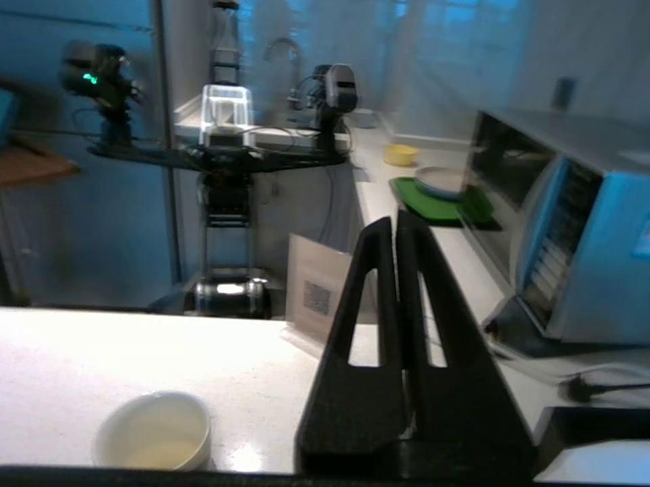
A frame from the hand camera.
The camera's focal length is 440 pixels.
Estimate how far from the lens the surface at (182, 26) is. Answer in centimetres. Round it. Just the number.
170

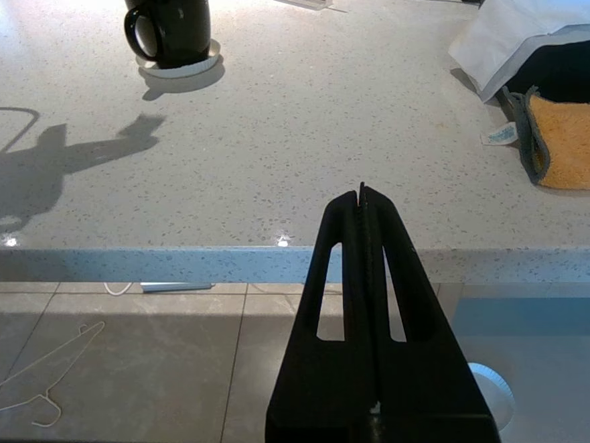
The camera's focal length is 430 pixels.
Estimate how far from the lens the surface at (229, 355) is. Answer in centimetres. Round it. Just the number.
115

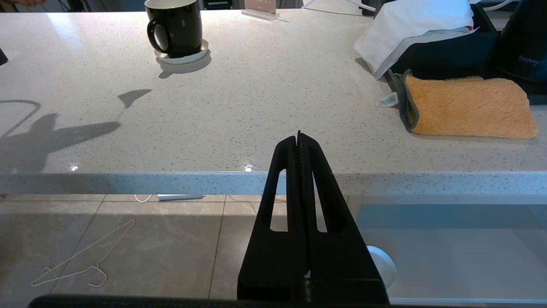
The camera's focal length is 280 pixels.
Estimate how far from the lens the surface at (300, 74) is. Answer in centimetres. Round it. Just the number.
43

